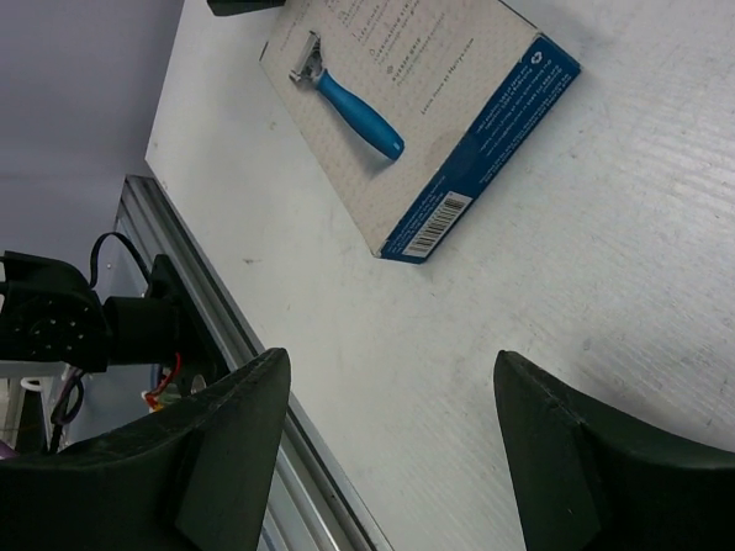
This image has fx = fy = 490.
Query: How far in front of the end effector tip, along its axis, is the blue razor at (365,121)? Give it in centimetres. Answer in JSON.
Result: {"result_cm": 12.6}
